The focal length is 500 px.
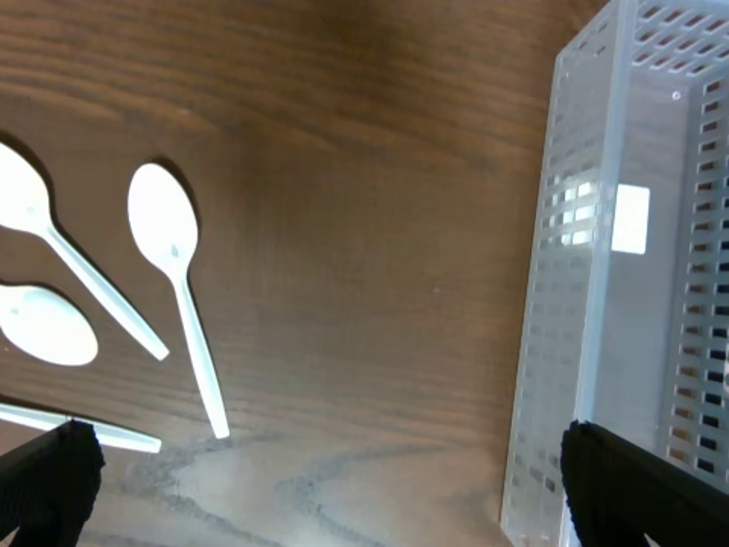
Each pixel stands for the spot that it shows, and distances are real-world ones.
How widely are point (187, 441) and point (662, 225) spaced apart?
0.343 m

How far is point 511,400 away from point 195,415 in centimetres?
20.2

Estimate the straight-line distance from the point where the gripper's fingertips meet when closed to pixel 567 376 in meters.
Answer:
0.202

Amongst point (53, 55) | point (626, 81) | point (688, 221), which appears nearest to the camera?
point (626, 81)

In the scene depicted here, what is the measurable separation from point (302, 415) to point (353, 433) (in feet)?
0.111

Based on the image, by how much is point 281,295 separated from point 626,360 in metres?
0.235

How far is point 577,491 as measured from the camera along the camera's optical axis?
0.302 feet

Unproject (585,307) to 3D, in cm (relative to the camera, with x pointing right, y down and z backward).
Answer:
(10.8, 1.7, -25.0)

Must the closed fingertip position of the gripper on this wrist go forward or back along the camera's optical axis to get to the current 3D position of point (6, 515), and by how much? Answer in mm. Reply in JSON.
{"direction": "back", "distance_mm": 28}

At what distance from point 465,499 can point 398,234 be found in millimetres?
176

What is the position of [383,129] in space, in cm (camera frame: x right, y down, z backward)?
(1.2, -9.2, -31.9)

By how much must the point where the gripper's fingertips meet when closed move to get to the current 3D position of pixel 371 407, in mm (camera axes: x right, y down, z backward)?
(12, 51, -218)

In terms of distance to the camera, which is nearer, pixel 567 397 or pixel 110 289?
pixel 567 397

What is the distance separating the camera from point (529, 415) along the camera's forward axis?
305mm

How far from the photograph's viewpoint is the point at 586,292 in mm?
252

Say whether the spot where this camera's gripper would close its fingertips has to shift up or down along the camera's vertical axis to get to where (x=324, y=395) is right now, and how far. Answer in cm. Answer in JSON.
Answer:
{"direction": "down", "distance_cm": 4.2}

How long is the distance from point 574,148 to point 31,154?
320mm

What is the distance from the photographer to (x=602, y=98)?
10.46 inches

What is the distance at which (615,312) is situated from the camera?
344mm

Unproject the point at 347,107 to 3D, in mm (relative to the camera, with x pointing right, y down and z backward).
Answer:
(-12, -106, -315)

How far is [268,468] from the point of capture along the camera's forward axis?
30.0cm

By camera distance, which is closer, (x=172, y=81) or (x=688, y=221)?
(x=172, y=81)

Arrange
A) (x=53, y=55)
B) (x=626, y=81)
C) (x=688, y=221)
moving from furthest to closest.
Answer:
(x=688, y=221) → (x=53, y=55) → (x=626, y=81)

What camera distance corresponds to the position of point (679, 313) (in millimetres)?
346

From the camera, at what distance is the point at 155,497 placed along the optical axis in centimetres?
28.7

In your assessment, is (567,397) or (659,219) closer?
(567,397)

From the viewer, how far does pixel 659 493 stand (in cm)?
7.0
